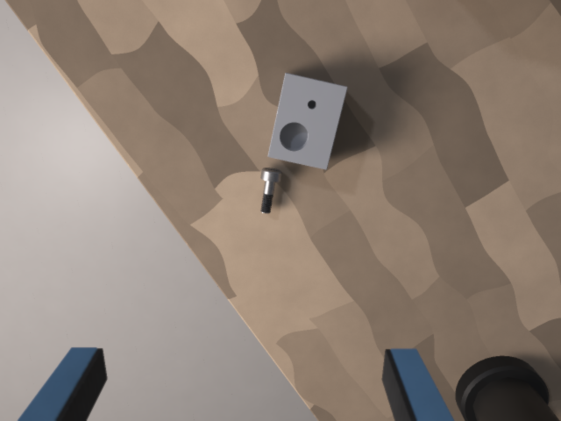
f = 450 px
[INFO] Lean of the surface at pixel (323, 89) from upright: 90 degrees
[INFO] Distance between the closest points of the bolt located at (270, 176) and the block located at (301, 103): 1.6 cm
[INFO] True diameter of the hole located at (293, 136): 2.4 cm
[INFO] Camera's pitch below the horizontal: 73 degrees
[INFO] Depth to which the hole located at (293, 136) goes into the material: 1.3 cm
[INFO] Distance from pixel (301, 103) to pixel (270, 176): 7.4 cm
